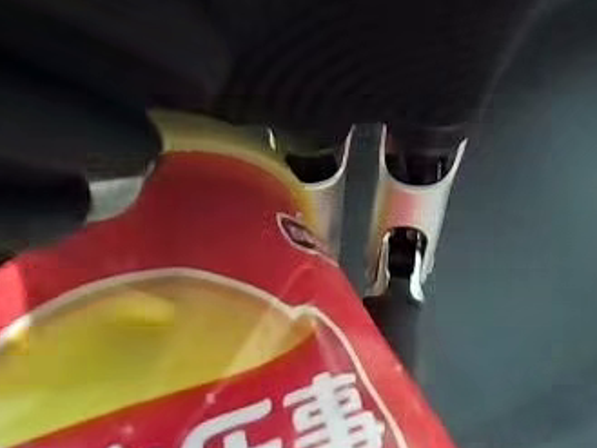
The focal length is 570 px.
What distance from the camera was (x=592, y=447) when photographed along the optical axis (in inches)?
16.71

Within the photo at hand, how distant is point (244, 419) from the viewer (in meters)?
0.070

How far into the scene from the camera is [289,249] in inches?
3.46

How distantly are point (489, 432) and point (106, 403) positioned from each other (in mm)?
433

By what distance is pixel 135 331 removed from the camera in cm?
7.5

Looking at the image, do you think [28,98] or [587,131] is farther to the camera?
[587,131]

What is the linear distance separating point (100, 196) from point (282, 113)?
28mm

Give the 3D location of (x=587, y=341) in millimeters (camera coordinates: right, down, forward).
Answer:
(221, 90, 433)

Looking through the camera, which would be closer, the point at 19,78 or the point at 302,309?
the point at 19,78

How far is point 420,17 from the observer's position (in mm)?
72

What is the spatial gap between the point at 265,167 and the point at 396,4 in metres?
0.037

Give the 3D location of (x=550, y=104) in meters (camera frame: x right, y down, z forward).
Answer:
(0.187, -0.086, 0.452)

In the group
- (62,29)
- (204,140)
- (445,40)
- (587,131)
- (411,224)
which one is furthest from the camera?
(587,131)

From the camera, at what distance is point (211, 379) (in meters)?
0.072

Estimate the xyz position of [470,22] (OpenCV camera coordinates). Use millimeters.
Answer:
(20, -23, 72)

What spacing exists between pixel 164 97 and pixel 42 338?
36mm

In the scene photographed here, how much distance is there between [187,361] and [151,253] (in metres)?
0.017

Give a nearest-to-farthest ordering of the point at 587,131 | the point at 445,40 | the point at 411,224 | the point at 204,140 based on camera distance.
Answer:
the point at 445,40, the point at 204,140, the point at 411,224, the point at 587,131

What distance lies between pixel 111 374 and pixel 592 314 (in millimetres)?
442

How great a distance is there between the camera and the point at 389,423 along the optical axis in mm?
74

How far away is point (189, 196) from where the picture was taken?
88 mm

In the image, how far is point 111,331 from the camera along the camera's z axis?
2.94 inches
